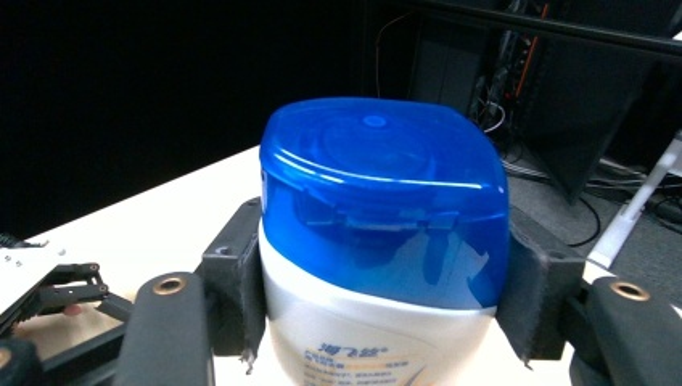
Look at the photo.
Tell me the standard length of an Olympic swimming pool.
50 metres
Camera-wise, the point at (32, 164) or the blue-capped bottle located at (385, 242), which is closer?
The blue-capped bottle located at (385, 242)
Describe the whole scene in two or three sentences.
A black gripper holds a white bottle with a glossy blue cap and Chinese lettering on its front. Behind it is a pale tabletop, with part of another black mechanical device at the left. The background is dark, with cables and equipment on a grey floor at the right.
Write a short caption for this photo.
Shampoo-style bottle held in a gripper
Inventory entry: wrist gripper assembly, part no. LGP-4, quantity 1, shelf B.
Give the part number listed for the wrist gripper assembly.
LGP-4
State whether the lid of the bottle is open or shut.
Shut
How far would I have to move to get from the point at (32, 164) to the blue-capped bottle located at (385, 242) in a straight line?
94cm
